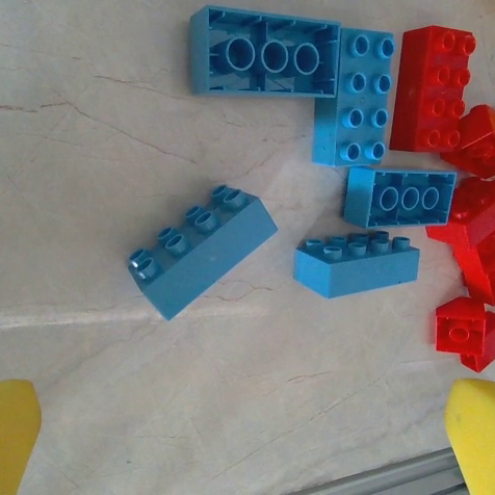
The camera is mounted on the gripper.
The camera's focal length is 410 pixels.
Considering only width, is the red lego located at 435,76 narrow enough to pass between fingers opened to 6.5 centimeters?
Yes
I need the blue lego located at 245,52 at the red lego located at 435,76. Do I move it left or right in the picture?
Right
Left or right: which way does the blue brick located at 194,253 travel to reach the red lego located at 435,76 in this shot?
Right
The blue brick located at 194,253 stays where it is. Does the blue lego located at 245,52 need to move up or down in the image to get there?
Down
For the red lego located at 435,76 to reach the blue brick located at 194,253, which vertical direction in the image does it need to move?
Down
